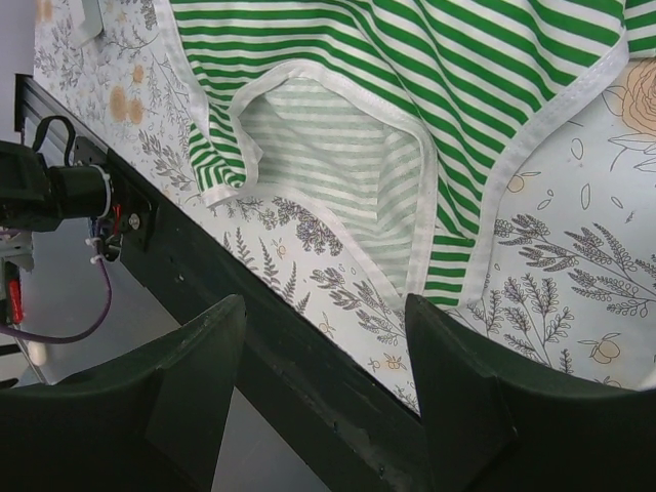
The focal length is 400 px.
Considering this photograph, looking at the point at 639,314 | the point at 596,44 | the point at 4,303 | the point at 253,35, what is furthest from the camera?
the point at 4,303

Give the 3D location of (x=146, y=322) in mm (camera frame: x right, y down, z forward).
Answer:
(-228, 90, 502)

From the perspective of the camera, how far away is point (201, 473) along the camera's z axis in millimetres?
98

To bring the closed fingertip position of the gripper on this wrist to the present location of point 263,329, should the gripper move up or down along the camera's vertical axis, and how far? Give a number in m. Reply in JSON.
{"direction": "down", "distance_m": 0.053}

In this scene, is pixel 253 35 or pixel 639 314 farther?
pixel 253 35

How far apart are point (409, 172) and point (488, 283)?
0.081 m

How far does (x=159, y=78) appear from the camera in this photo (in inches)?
16.12

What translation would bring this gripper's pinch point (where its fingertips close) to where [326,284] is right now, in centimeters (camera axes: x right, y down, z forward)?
(0.0, 0.7, 16.6)

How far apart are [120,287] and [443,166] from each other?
0.468 meters

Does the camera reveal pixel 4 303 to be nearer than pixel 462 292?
No

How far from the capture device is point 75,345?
0.666 m

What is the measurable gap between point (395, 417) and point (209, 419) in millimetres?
223

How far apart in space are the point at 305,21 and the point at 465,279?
7.21 inches

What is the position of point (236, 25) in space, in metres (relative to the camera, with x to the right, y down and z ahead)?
(-0.060, -0.146, 0.259)

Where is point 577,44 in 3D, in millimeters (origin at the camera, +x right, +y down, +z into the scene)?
(104, -86, 167)

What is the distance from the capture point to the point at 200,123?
26.6cm

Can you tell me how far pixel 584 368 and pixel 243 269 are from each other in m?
0.274

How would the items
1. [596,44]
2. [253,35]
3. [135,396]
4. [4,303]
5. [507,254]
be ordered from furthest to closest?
[4,303] → [253,35] → [507,254] → [596,44] → [135,396]

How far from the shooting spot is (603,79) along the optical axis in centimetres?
17.0

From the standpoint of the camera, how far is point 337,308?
313 millimetres

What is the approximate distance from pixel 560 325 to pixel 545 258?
38mm

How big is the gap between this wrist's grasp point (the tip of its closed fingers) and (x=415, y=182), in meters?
0.115

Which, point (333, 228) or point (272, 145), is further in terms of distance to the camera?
point (272, 145)

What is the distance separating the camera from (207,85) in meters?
0.273

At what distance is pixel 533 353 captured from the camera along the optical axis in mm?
230

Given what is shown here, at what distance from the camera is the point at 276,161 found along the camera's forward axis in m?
0.327

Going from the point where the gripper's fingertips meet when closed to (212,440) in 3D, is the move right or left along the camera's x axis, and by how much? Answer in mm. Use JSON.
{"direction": "left", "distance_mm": 30}
